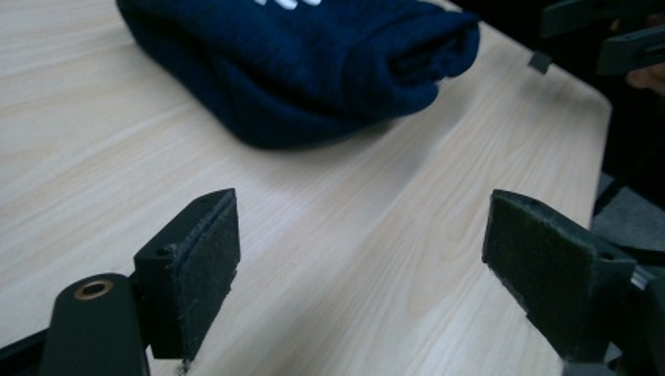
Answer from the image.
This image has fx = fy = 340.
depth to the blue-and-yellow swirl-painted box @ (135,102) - Not in view.
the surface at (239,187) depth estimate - 7 inches.
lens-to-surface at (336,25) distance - 8 inches.
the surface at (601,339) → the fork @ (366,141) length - No fork in view.
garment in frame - Y.
